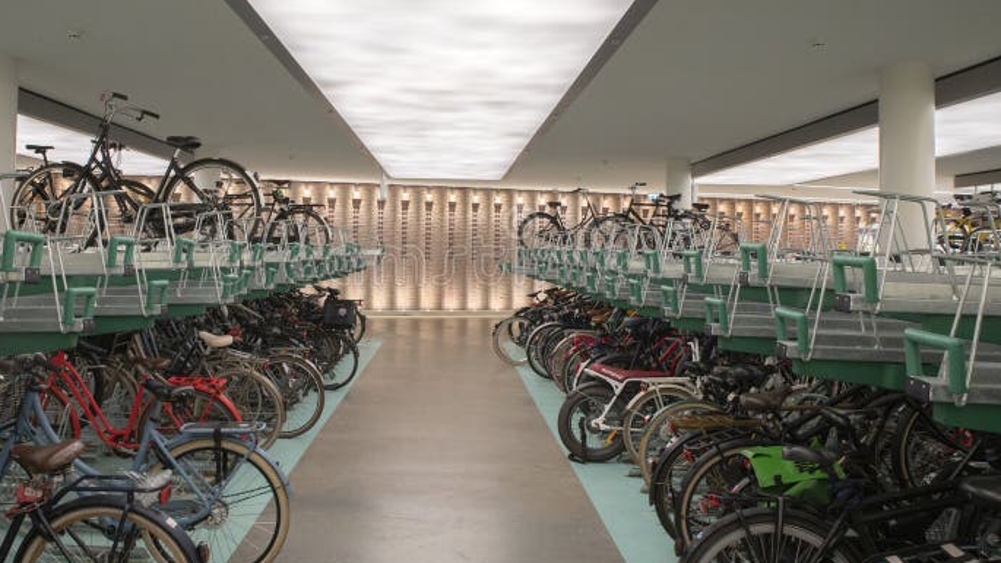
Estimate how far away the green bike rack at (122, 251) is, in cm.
349.8
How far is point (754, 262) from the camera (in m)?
3.523
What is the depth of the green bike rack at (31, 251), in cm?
269.3
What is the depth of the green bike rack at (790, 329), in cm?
284.2
